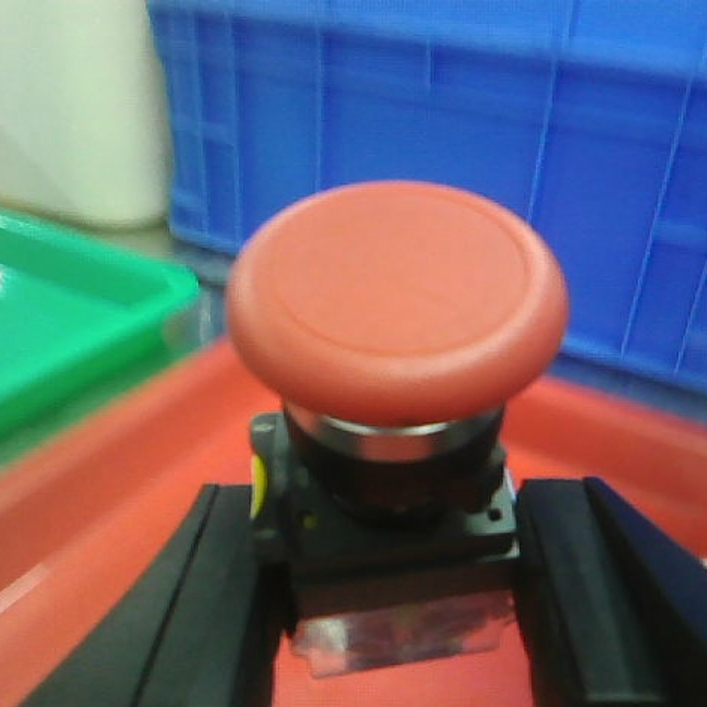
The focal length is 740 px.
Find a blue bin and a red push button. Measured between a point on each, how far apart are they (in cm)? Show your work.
Blue bin: pixel (677, 141), depth ≈ 34.2 cm
Red push button: pixel (394, 303), depth ≈ 7.8 cm
Offset across the image ≈ 15.5 cm
Depth offset = 34.2 - 7.8 = 26.4 cm
Total distance = √(offset across the image² + depth offset²) = √(15.5² + 26.4²) = 30.6 cm
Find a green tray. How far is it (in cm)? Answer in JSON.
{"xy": [36, 308], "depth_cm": 43.6}
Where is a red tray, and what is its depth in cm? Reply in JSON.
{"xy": [33, 554], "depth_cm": 24.9}
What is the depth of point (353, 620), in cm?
10.1
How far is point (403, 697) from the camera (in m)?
0.23
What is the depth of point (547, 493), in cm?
10.8
